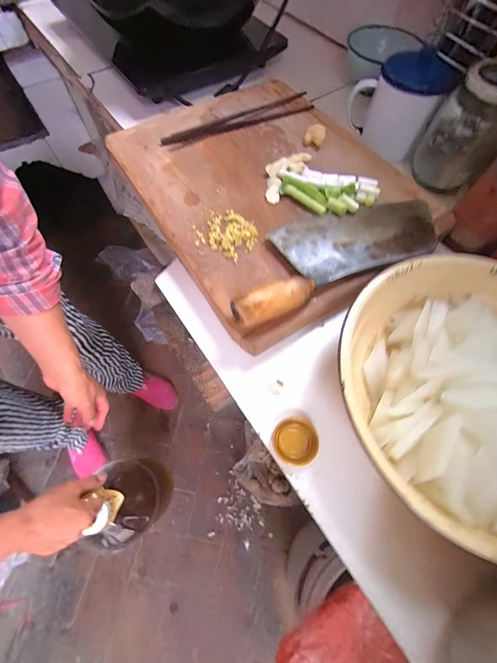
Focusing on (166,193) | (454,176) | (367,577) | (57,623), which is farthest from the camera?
(57,623)

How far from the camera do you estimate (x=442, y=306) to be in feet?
0.84

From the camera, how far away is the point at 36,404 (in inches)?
26.44

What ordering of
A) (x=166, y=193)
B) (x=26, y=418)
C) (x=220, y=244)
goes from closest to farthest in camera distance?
(x=220, y=244) < (x=166, y=193) < (x=26, y=418)

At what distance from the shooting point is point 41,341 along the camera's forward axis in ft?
1.20

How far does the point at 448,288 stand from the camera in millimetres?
268

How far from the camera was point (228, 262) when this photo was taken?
28.7 centimetres

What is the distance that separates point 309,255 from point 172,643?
1.08m

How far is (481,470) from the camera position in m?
0.18

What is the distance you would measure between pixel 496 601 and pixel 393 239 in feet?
1.04

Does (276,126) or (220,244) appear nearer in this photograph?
(220,244)

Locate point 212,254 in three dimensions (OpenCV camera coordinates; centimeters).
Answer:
(-3.9, -8.4, 29.2)

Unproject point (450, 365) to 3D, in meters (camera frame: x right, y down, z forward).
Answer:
(0.162, 0.028, 0.214)

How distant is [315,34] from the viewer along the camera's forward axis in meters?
0.59

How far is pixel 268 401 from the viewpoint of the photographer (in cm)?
26.4

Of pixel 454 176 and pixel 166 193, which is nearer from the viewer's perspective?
pixel 166 193

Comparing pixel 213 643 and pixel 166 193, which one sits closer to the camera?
pixel 166 193

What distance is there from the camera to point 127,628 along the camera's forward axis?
0.74 metres

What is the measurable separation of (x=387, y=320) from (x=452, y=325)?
0.181ft

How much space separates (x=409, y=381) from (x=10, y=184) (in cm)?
43.7

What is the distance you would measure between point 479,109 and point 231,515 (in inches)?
40.85

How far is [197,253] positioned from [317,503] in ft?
0.88

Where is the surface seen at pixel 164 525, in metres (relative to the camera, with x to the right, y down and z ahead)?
(-0.259, 0.598, 0.826)
